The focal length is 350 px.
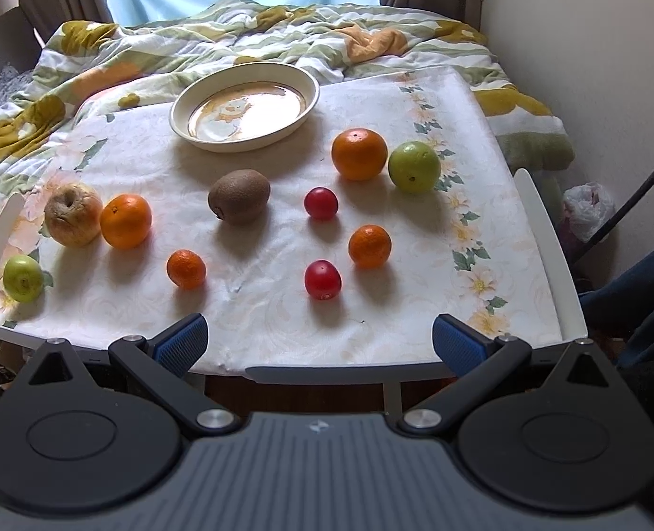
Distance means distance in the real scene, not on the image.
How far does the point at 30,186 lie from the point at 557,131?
1.235 metres

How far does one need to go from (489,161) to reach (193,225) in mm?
335

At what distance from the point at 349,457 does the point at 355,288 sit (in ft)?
0.814

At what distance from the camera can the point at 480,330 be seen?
26.6cm

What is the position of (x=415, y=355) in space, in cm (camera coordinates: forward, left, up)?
(26.3, -6.9, -7.1)

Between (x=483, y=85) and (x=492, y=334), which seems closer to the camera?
(x=492, y=334)

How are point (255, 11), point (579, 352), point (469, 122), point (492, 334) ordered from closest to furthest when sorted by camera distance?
point (579, 352)
point (492, 334)
point (469, 122)
point (255, 11)

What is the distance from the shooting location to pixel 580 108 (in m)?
0.681

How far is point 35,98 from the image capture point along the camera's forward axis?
0.776m

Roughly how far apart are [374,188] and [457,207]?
0.089 m

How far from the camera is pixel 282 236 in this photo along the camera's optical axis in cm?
32.7

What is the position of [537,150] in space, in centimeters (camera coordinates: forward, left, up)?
(55.2, -39.9, 20.5)

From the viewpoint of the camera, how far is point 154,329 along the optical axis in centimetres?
27.9

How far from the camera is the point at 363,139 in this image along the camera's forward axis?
33.1cm

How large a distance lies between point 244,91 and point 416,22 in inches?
35.27

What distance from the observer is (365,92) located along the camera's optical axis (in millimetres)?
452

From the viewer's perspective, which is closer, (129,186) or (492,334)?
(492,334)

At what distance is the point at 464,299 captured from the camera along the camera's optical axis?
0.937 feet

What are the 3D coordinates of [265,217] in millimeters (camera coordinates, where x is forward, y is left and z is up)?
(340, 60, 47)

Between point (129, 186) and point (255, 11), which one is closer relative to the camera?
point (129, 186)

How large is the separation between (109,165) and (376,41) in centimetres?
82.1

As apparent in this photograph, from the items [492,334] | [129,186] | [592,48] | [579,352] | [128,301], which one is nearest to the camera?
[579,352]

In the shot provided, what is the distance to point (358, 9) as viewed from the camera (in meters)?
1.069
